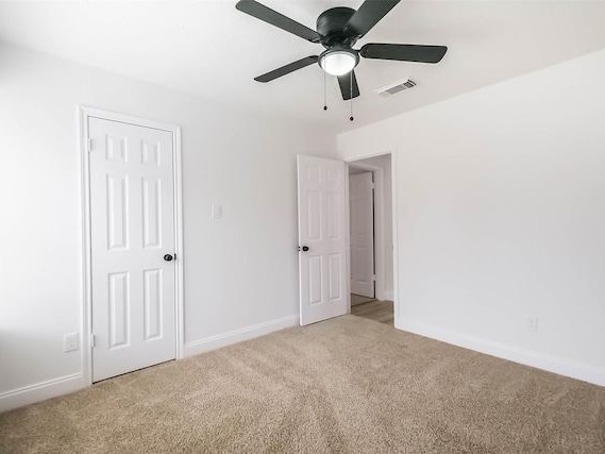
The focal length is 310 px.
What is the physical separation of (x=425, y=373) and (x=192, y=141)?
2772 millimetres

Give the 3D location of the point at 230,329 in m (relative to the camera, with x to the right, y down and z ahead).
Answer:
(-0.71, 1.01, 3.06)

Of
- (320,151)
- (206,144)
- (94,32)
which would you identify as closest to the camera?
(94,32)

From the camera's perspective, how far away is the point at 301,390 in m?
2.14

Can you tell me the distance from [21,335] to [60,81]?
1758mm

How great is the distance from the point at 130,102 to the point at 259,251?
175 centimetres

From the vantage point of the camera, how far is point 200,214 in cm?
287

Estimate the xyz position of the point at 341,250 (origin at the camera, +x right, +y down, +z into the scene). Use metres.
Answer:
(0.51, 0.30, 3.94)

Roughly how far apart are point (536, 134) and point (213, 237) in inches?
114

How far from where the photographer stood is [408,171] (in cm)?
329

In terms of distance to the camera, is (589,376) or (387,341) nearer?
(589,376)

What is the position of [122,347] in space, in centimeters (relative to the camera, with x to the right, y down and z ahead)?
(-141, 95, 246)

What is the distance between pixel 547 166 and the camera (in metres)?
2.38

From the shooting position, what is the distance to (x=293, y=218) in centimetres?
358

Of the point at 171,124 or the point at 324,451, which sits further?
the point at 171,124

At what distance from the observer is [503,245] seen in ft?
8.61

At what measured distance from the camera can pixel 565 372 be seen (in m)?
2.28

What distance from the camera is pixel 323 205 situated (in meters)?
3.76

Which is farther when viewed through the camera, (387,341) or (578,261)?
(387,341)

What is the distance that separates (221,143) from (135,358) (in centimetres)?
203

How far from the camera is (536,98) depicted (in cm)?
241

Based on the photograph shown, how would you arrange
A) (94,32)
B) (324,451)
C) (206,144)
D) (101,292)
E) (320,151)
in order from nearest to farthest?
1. (324,451)
2. (94,32)
3. (101,292)
4. (206,144)
5. (320,151)

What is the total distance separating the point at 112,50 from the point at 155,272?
1663mm
